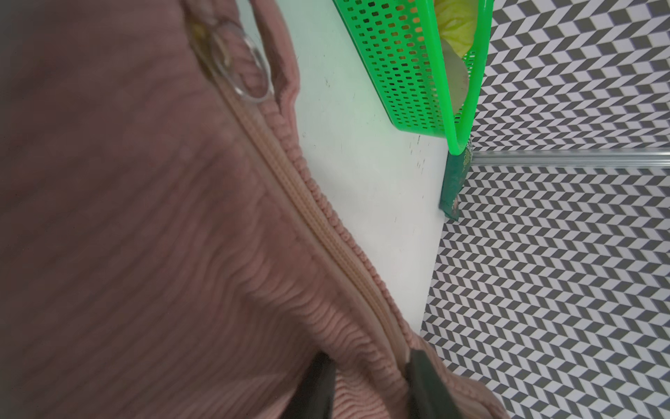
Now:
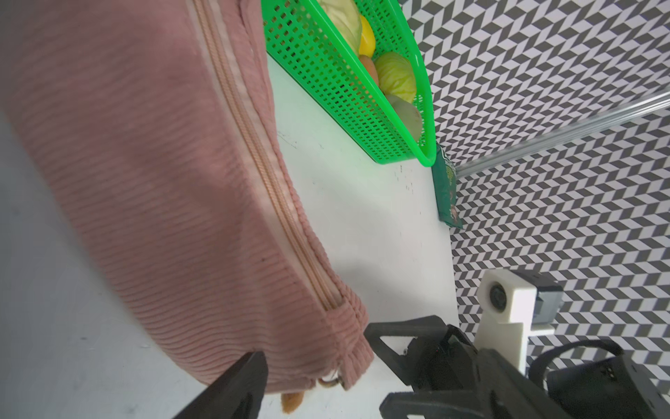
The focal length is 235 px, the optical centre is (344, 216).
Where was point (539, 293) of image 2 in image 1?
moved
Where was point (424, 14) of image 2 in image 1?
out of view
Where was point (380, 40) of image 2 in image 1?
out of view
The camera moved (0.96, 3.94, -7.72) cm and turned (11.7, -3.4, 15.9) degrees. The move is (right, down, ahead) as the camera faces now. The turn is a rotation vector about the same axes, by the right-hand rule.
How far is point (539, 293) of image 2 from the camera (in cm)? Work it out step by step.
Same point in image 1: it moved, so can't triangulate
Estimated depth ≈ 16.7 cm
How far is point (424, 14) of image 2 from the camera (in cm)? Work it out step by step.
Same point in image 1: out of view, so can't triangulate
Estimated depth ≈ 45.2 cm
